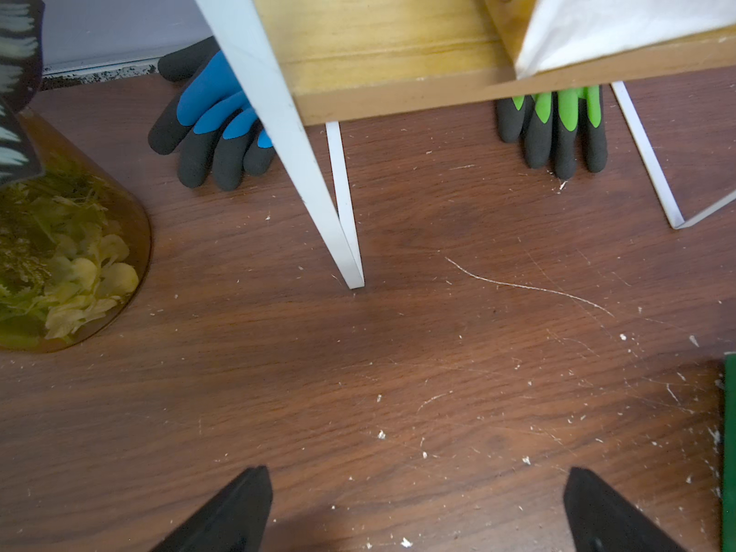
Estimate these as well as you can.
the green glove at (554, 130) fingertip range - 29.1 centimeters
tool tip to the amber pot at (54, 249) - 25.0 centimeters
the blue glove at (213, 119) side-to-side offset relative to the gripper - 16.1 centimeters to the left
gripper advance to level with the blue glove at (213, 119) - 22.6 centimeters
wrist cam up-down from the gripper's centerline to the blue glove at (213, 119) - 9.6 centimeters up
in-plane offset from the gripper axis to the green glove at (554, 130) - 12.8 centimeters to the right, 8.8 centimeters up
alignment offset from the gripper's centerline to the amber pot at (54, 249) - 21.7 centimeters to the left, 2.8 centimeters up
